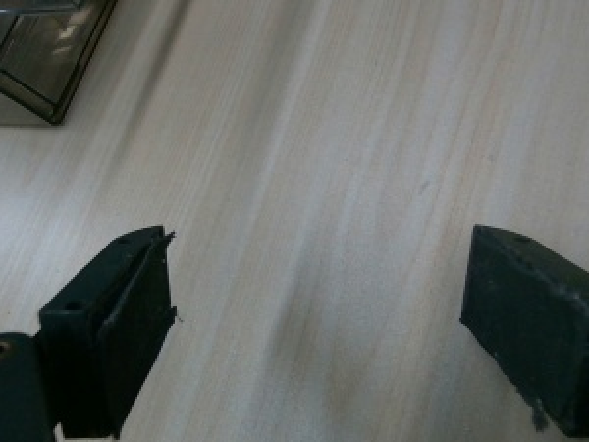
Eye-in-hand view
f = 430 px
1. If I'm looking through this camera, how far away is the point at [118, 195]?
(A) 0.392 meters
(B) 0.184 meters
(B) 0.184 meters
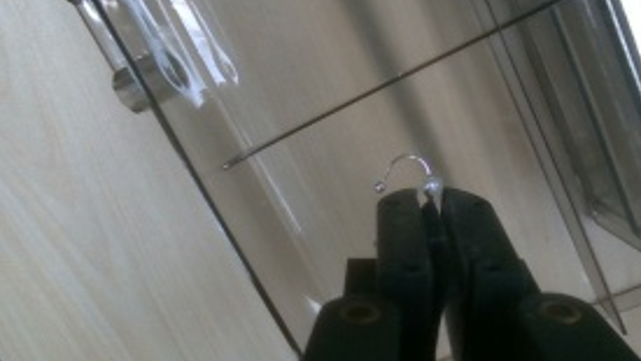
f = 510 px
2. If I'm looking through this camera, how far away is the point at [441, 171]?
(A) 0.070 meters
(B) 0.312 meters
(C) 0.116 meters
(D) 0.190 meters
(D) 0.190 meters
